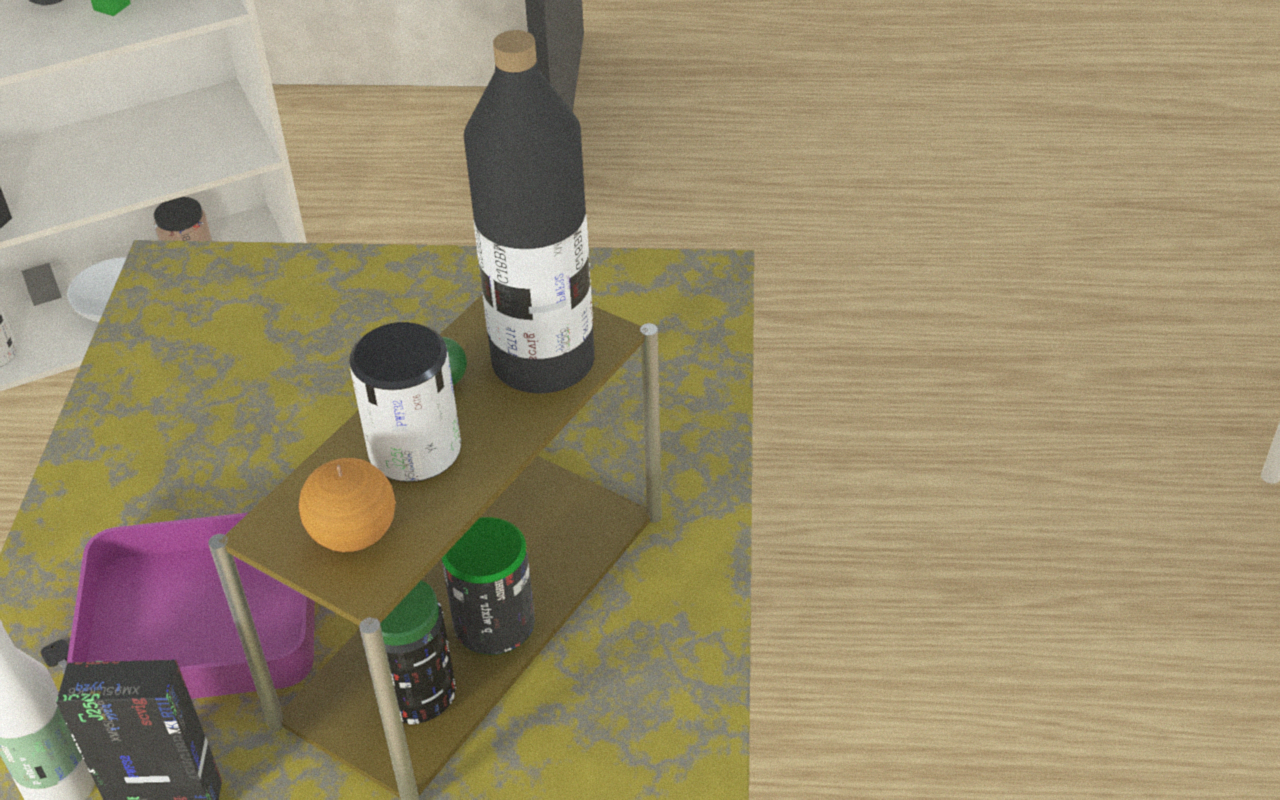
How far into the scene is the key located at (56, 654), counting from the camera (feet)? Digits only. 4.9
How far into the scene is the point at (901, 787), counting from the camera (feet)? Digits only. 6.9
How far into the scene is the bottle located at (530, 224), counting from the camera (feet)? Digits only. 4.0
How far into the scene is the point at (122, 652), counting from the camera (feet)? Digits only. 4.9
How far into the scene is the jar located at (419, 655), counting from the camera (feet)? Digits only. 4.4
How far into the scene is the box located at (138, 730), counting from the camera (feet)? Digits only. 4.2
